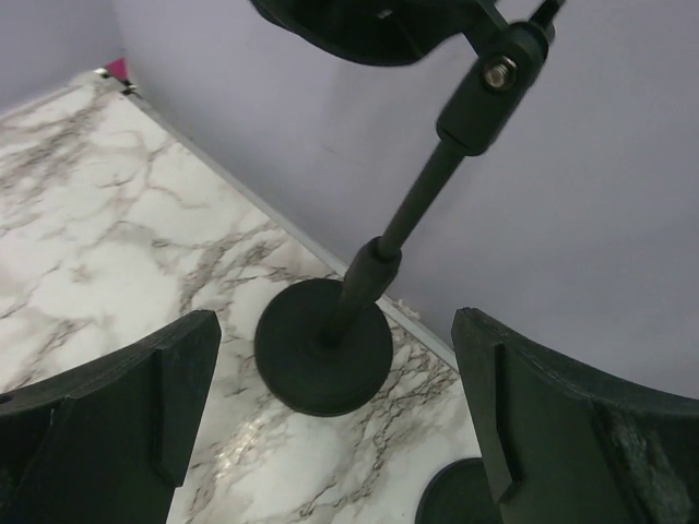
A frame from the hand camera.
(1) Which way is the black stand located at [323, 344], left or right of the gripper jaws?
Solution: left
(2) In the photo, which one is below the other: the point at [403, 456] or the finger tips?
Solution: the point at [403, 456]
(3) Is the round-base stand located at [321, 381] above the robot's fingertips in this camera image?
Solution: no
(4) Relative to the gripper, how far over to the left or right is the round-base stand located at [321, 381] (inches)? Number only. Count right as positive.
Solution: -0.6
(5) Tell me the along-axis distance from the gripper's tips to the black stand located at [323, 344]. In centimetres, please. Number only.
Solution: 8.3
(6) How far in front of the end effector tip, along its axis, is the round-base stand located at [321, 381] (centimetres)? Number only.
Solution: 5.7
